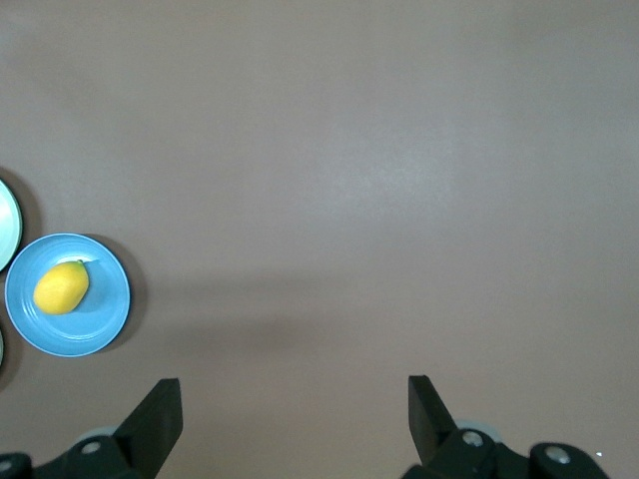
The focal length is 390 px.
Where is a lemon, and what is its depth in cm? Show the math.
Position in the image: (60, 287)
Edge pixels: (47, 272), (78, 303)
Span in the image = √((78 − 47)² + (303 − 272)²) = 44 px
True span ≈ 6.4 cm
Distance = focal length × true span ÷ span in the image = 390 × 6.4 ÷ 44 = 56.7 cm
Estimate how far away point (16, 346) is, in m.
0.636
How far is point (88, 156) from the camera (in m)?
0.615
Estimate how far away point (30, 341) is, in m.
0.607
